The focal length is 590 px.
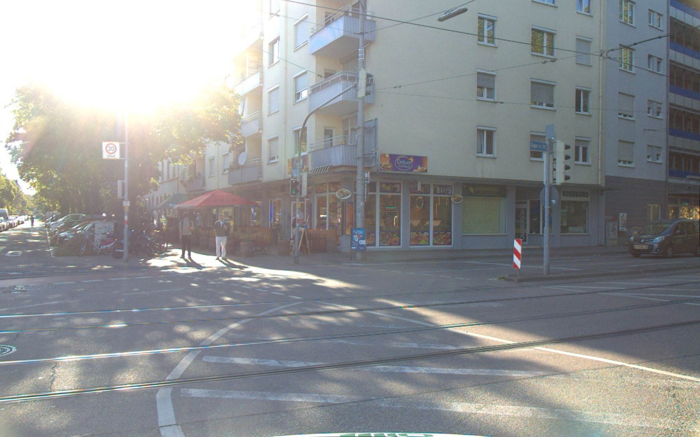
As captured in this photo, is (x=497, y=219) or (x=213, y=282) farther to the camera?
(x=497, y=219)

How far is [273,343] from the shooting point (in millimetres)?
7602

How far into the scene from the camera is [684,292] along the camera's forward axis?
1303 centimetres

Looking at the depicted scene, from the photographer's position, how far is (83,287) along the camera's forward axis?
14.0m

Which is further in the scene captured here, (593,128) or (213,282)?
(593,128)

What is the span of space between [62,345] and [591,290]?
428 inches

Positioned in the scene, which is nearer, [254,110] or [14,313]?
[14,313]

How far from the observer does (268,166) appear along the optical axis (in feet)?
114

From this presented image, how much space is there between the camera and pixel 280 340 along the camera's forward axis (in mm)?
7763

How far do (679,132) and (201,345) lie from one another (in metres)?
41.4

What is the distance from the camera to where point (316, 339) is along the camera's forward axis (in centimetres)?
780

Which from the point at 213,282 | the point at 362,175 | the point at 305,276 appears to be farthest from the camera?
the point at 362,175

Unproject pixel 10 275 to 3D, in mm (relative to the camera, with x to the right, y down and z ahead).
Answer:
(-10133, 1688, 17272)

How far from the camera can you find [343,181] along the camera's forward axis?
26283 millimetres

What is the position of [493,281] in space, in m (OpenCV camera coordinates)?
(3.55, 1.64, 15.14)

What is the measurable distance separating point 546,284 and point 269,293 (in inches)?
273

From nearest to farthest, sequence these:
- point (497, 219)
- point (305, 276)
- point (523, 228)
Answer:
point (305, 276), point (497, 219), point (523, 228)

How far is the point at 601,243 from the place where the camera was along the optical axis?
34040mm

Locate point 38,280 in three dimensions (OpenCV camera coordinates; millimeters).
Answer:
(-8437, 1673, 15634)

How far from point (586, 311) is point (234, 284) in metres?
8.33

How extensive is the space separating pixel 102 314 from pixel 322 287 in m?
5.29

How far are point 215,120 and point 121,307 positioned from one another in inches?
565

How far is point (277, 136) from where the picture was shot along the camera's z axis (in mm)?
33349
